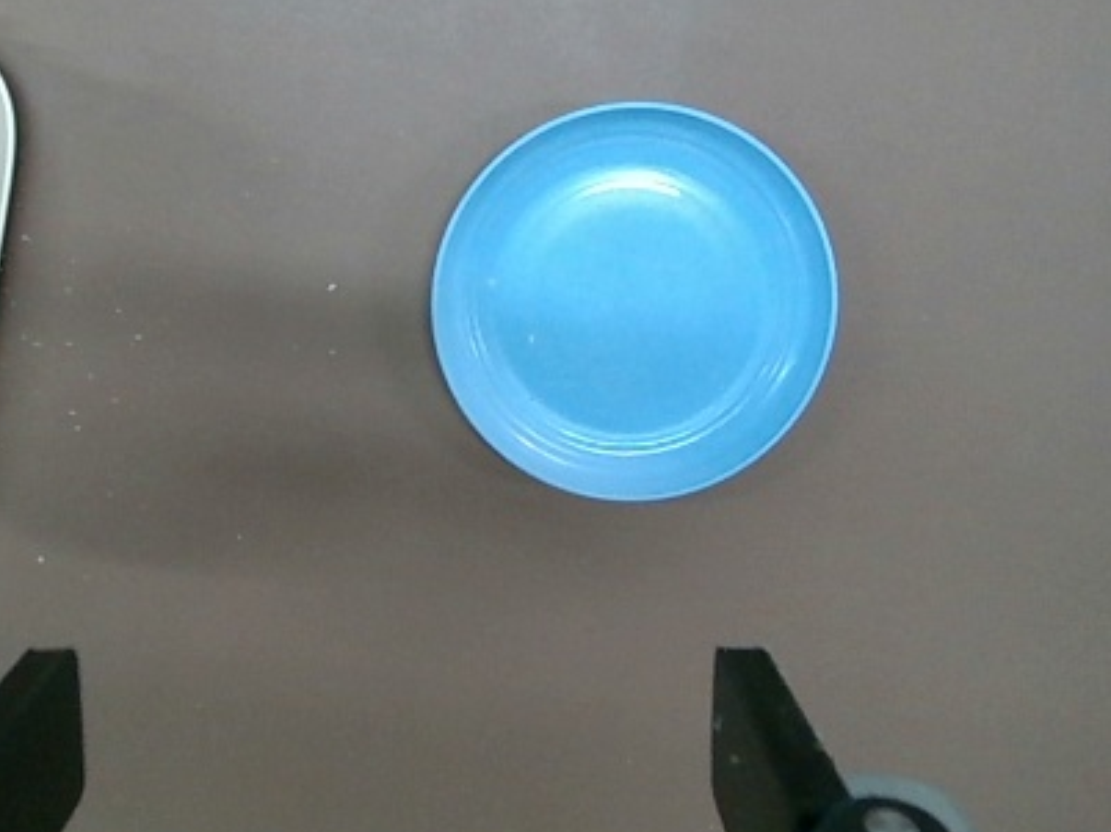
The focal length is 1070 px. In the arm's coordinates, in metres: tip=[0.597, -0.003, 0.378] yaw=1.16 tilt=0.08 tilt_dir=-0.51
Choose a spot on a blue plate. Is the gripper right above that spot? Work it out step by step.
Blue plate: pixel (634, 269)
Going straight down, the gripper lands at: (452, 268)
Error right in the picture ≈ 0.091 m
Error up in the picture ≈ -0.004 m
Picture right, in the arm's axes = (cos(yaw), sin(yaw)) = (cos(1.16), sin(1.16)) = (0.399, 0.917)
Picture up, in the arm's axes = (-sin(yaw), cos(yaw)) = (-0.917, 0.399)
Move = error right × picture right + error up × picture up = 0.091 × (0.399, 0.917) + (-0.004) × (-0.917, 0.399) = (0.040, 0.082) m
New position = tip + move = (0.597, -0.003) + (0.040, 0.082) = (0.637, 0.079) m
Distance to move = √(0.040² + 0.082²) = 0.091 m
Lined up (within 0.02 m)? 0.091 ≥ 0.02, so no
